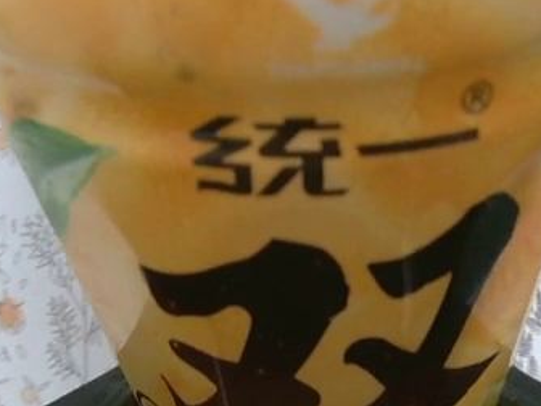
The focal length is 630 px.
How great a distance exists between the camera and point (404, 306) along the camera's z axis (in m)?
0.061

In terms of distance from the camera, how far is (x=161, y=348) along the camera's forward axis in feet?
0.229

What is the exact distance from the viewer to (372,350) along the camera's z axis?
63 millimetres

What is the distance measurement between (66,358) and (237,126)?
1.139 ft

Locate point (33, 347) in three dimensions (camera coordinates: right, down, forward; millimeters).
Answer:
(-138, 85, 373)

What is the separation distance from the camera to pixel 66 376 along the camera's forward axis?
1.195 ft

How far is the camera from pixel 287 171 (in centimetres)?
5.3

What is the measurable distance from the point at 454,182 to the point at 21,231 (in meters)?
0.364

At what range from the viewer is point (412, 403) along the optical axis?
2.72 inches

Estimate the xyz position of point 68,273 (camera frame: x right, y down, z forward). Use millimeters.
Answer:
(-115, 41, 368)

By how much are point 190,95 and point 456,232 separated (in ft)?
0.088

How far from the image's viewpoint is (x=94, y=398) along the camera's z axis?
92 millimetres

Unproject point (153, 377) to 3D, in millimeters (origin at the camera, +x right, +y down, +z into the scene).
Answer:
(-14, 21, 76)

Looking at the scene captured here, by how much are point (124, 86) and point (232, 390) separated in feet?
0.111

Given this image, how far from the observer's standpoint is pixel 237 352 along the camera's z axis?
64 millimetres

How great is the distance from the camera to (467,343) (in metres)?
0.068

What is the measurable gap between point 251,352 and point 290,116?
1.01 inches
